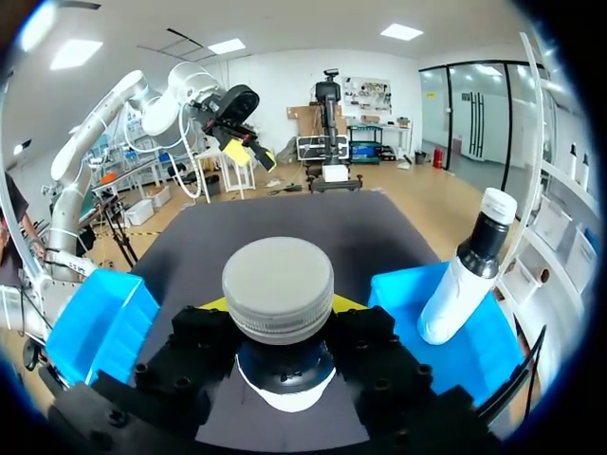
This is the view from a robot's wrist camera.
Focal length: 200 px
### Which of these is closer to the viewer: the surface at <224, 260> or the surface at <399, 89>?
From the camera's viewpoint, the closer of the surface at <224, 260> and the surface at <399, 89> is the surface at <224, 260>.

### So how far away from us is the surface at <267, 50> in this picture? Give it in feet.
Judging by eye, the surface at <267, 50> is 9.3 feet from the camera.

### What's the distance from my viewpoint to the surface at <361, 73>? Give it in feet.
The z-distance from the camera to the surface at <361, 73> is 10.3 feet.

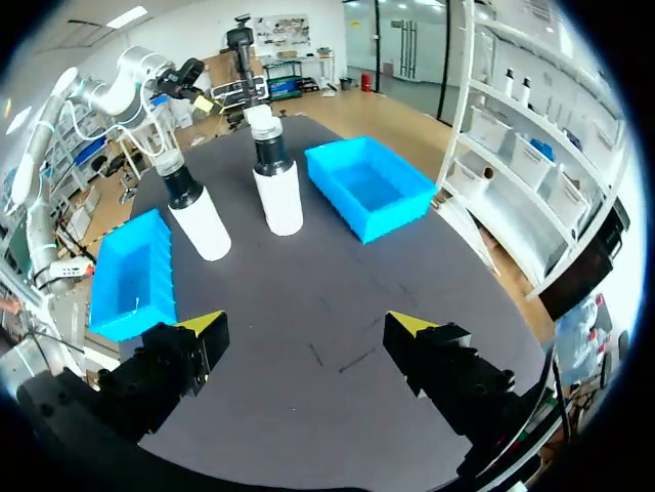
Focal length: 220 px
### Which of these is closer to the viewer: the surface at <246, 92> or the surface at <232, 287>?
From the camera's viewpoint, the closer of the surface at <246, 92> and the surface at <232, 287> is the surface at <232, 287>.

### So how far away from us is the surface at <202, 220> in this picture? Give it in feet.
Judging by eye, the surface at <202, 220> is 0.9 feet from the camera.

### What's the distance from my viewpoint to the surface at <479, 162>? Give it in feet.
The z-distance from the camera to the surface at <479, 162> is 3.9 feet.

